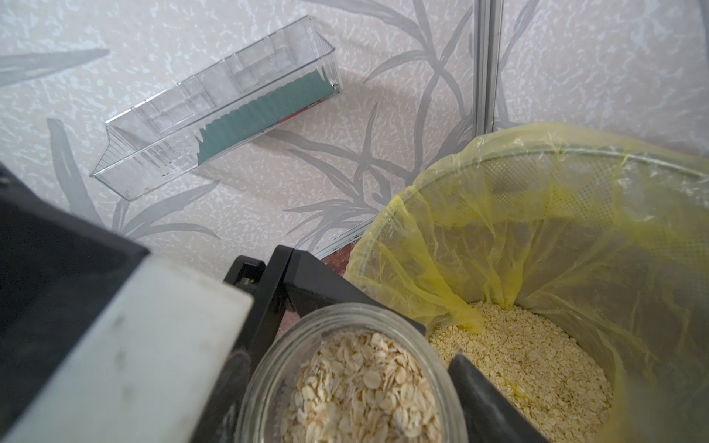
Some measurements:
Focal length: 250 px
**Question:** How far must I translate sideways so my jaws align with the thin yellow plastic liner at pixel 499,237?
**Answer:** 6.9 inches right

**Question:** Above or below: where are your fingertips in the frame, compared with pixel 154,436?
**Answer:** above

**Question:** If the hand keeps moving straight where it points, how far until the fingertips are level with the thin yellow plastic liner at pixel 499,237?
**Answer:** ~7.4 inches

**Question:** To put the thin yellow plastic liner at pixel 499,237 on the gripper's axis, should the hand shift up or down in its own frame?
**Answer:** down

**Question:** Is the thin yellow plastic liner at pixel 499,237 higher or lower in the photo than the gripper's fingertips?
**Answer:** higher

